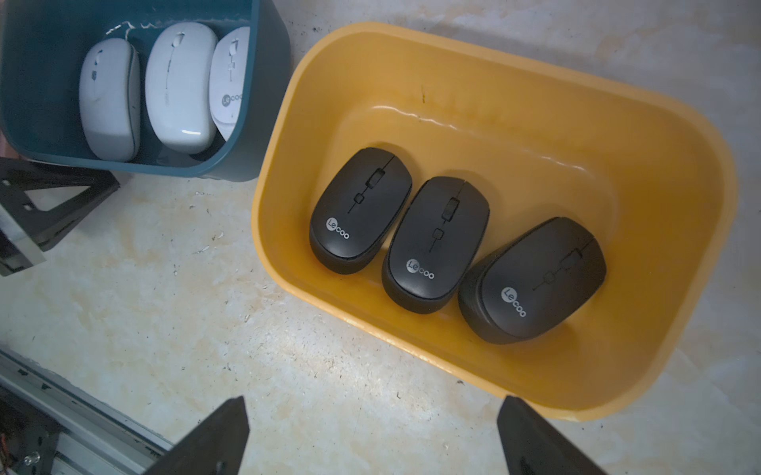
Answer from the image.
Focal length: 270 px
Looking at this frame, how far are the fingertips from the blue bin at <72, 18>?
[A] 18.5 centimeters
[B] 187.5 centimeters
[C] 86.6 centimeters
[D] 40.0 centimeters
D
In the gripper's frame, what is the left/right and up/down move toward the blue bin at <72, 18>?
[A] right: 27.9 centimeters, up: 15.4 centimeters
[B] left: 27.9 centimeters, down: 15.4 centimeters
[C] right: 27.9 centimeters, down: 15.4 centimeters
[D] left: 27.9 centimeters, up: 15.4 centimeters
D
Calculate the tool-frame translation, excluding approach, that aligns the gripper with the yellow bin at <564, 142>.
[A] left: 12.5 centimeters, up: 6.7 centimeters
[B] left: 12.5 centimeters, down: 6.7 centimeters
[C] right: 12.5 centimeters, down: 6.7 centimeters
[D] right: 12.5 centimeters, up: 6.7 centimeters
D
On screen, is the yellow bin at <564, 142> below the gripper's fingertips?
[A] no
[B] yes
A
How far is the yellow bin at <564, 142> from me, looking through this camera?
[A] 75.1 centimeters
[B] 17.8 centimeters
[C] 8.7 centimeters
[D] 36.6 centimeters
B
